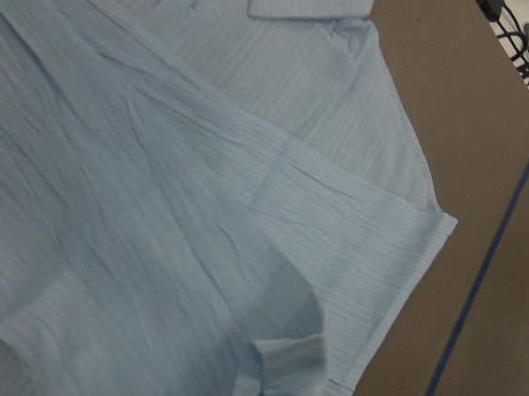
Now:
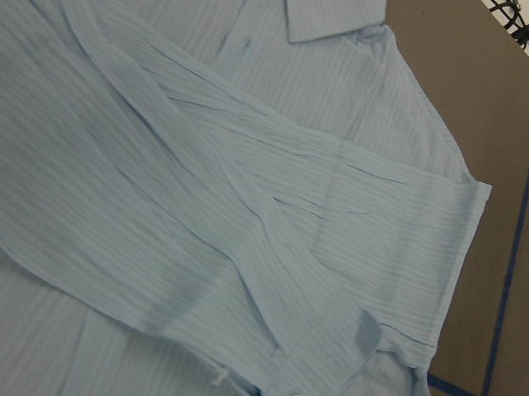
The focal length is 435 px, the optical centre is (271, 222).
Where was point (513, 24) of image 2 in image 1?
[520, 57]
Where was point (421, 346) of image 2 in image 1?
[335, 386]
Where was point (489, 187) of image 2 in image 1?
[454, 221]
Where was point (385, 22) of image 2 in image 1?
[369, 18]
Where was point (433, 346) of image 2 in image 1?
[349, 389]
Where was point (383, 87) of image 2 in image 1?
[353, 87]
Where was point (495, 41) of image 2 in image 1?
[496, 66]
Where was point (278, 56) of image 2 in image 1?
[230, 25]
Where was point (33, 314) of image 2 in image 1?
out of view
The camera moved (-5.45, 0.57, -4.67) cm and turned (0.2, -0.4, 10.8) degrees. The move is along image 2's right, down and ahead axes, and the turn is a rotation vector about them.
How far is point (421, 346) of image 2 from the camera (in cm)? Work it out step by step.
Same point in image 1: (335, 386)
Lens distortion: small
With the camera's turn undone = (335, 386) rotated by (-0.2, 0.4, -10.8) degrees = (368, 373)
Disparity in x = 368 - 421 = -53 px
Pixels from centre = 368 - 271 = 97 px
Depth = (focal length * move right - pixels from centre * move ahead) / disparity = (435 * (-5.45) - 97 * (-4.67)) / (-53) = (-2370.75 - (-452.99)) / (-53) = -1917.76 / (-53) = 36.2 cm
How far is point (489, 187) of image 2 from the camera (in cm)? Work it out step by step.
Same point in image 1: (454, 221)
Lens distortion: small
With the camera's turn undone = (454, 221) rotated by (-0.2, 0.4, -10.8) degrees = (454, 188)
Disparity in x = 454 - 489 = -35 px
Pixels from centre = 454 - 271 = 183 px
Depth = (focal length * move right - pixels from centre * move ahead) / disparity = (435 * (-5.45) - 183 * (-4.67)) / (-35) = (-2370.75 - (-854.61)) / (-35) = -1516.14 / (-35) = 43.3 cm
